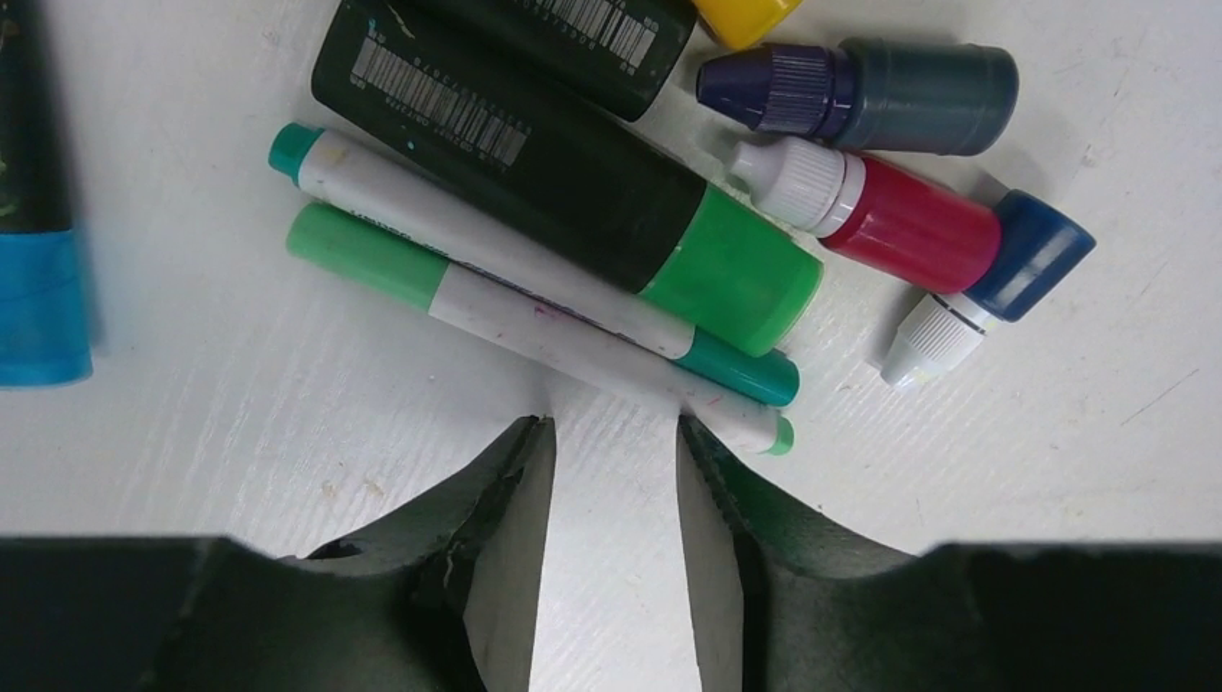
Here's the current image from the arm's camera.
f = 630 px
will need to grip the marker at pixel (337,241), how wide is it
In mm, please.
Approx. 12 mm.

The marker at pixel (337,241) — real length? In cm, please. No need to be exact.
Approx. 12 cm.

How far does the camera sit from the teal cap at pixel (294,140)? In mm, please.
Approx. 114 mm.

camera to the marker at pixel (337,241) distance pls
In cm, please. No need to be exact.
Approx. 12 cm.

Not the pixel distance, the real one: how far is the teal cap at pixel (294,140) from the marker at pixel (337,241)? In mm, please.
Approx. 19 mm.

